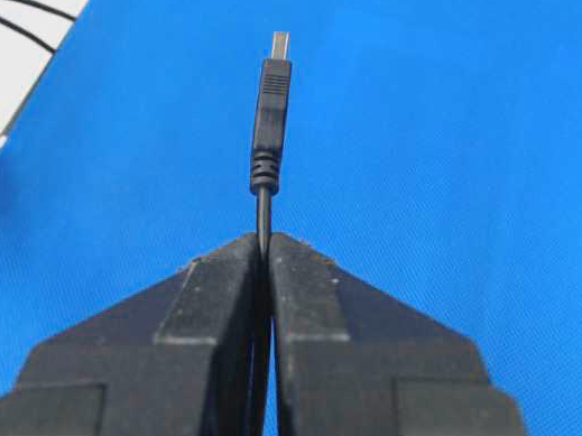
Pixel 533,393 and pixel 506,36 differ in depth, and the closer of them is pixel 533,393.
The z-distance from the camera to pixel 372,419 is 70 millimetres.
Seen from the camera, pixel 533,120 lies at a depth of 290 millimetres.
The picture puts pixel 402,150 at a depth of 282 millimetres.
